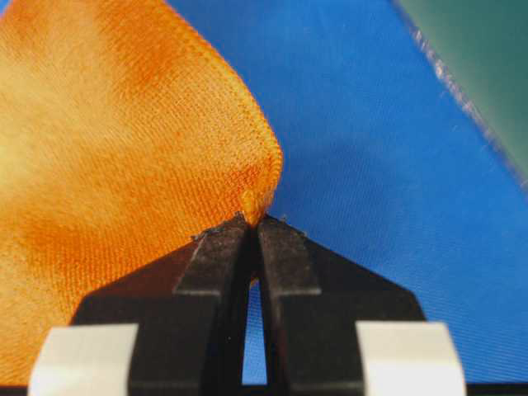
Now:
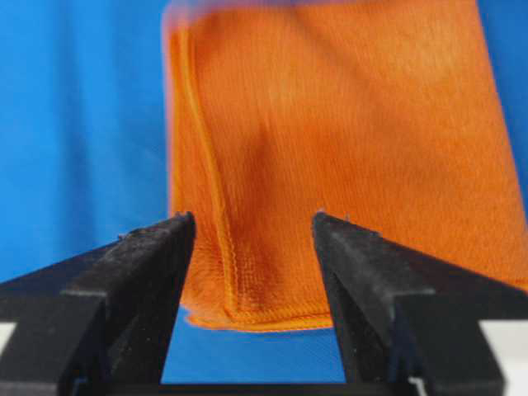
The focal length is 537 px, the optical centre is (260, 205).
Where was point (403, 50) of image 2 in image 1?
out of view
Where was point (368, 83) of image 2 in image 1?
out of view
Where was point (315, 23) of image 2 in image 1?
out of view
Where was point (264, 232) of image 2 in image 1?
out of view
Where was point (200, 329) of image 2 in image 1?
out of view
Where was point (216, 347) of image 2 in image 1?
out of view
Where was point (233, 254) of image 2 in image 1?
out of view
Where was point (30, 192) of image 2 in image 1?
out of view
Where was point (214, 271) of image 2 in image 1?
out of view
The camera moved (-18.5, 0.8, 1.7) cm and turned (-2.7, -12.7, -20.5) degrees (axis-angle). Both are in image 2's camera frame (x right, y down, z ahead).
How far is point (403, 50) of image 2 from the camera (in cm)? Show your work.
Match in image 1: out of view, so can't triangulate
Depth ≈ 25.2 cm
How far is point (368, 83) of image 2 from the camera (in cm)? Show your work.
Match in image 1: out of view, so can't triangulate
Depth ≈ 25.0 cm
